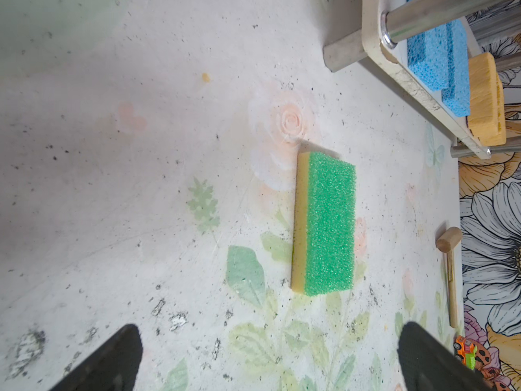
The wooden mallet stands 2.4 cm high.
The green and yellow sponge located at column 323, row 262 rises 2.1 cm from the table.
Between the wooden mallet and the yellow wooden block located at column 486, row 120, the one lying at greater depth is the wooden mallet.
